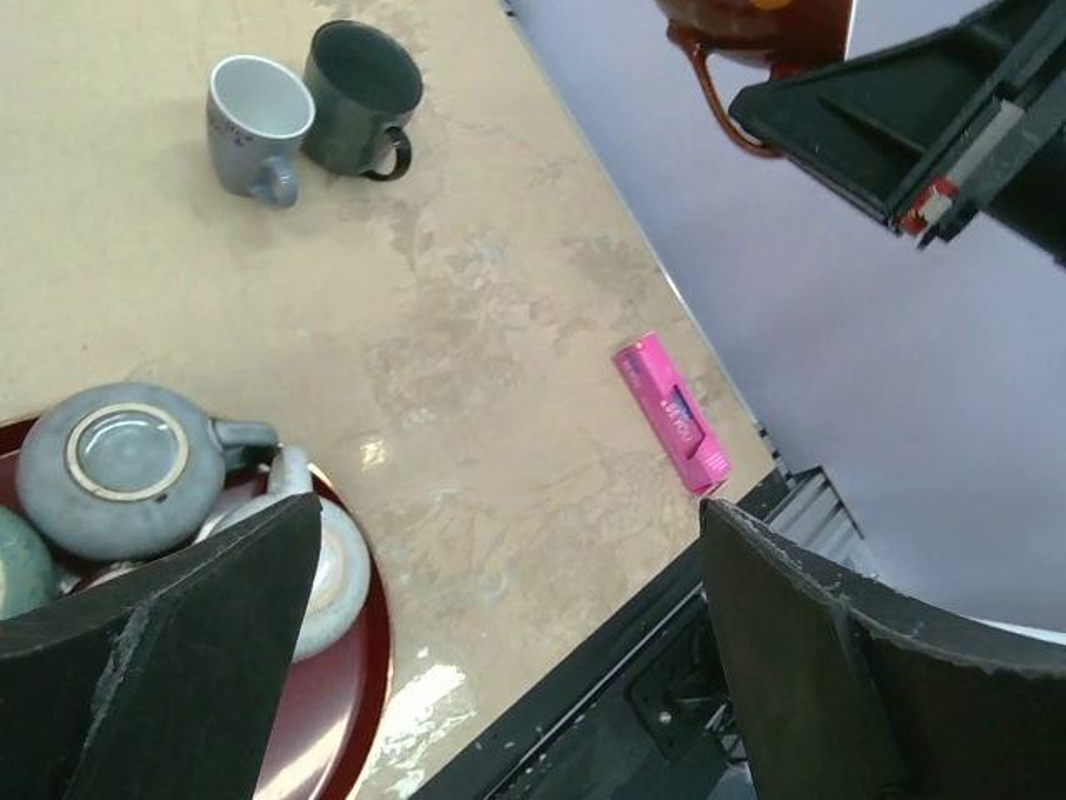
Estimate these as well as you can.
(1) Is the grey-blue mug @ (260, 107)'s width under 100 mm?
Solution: Yep.
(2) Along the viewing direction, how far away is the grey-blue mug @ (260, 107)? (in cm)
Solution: About 47.1 cm.
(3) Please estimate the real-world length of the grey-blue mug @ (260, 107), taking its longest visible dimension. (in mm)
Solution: About 98 mm.
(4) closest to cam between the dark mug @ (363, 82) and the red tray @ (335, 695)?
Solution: The red tray.
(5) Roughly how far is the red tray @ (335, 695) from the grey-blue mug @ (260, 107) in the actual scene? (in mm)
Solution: About 416 mm.
